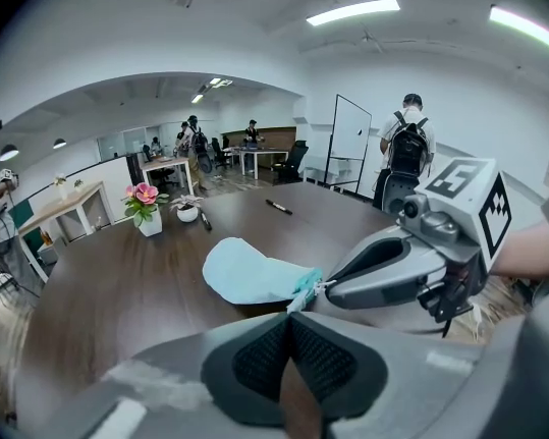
For this image, determine the depth of point (284, 133). I need it in metres. Round it.
Answer: Roughly 3.7 m
Is point (180, 226) nearer to the point the photo was taken from than point (251, 160)? Reply YES or NO.
Answer: YES
i need the depth for point (240, 173)
I need it in metres. Round it.
Answer: Roughly 4.4 m
What's nearer the camera in this picture, point (317, 115) or point (197, 298)?
Answer: Point (197, 298)
Estimate depth: point (337, 97). I need it in metres. Round it.
Answer: Roughly 1.6 m
Find the distance between point (317, 115) and point (284, 133). I need it in metres. Round it.
Answer: Roughly 1.0 m
How much is the distance from point (251, 160) to point (180, 226)? I need it in metres. Round it.
Answer: Roughly 4.2 m
